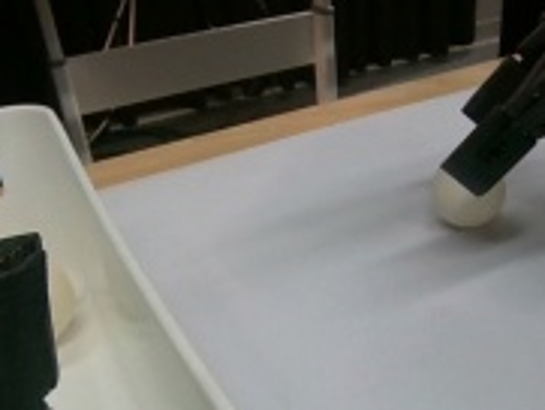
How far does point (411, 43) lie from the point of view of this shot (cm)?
About 288.3 centimeters.

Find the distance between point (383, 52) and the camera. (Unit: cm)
It's about 283.7 centimeters away.

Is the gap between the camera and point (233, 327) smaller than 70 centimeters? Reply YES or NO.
YES

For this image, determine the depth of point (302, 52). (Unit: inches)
75.4 inches, roughly.

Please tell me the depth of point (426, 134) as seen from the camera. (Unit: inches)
Close to 19.0 inches.

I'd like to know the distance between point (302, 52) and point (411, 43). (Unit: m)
Somewhere around 1.132 meters.

